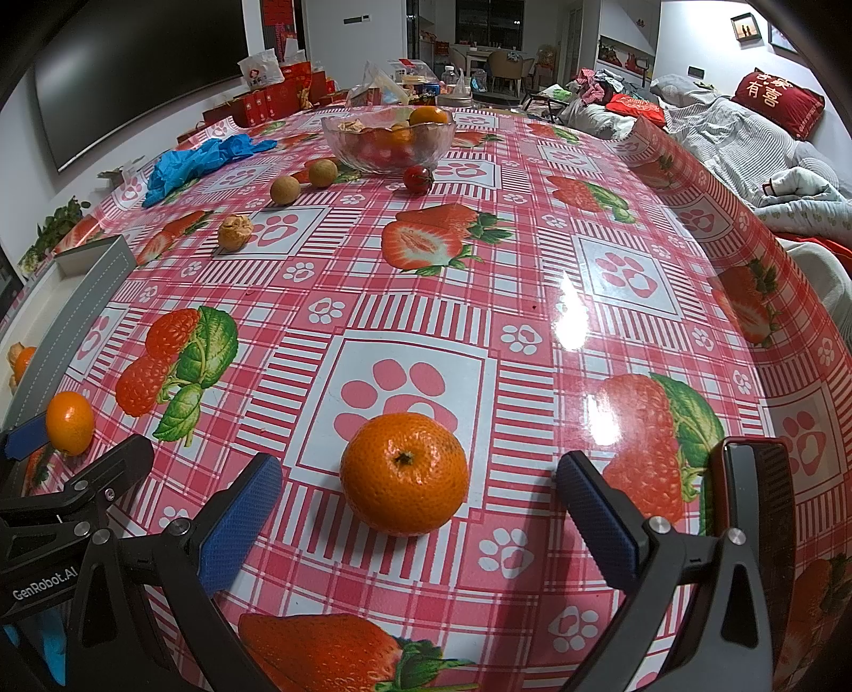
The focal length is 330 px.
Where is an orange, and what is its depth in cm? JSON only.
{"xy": [403, 467], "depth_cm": 8.3}
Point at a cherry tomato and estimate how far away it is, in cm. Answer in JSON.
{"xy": [418, 179], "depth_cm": 22.3}
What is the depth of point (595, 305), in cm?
16.3
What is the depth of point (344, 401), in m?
0.131
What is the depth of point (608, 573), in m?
0.063
